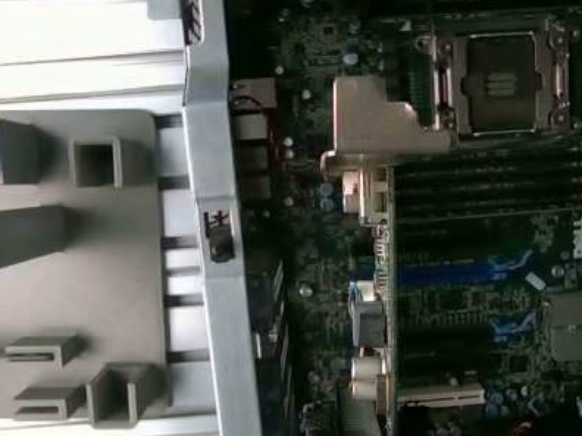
Input: Depth to the spot at column 496, row 420, please.
Output: Approx. 36.7 centimetres.
Input: Depth to the spot at column 568, row 62, please.
Output: Approx. 34.9 centimetres.
Input: Depth to the spot at column 235, row 55, please.
Output: Approx. 35.8 centimetres.
Input: Depth to the spot at column 576, row 94, please.
Output: Approx. 35.4 centimetres.
Input: Depth to the spot at column 243, row 419, please.
Output: Approx. 22.6 centimetres.
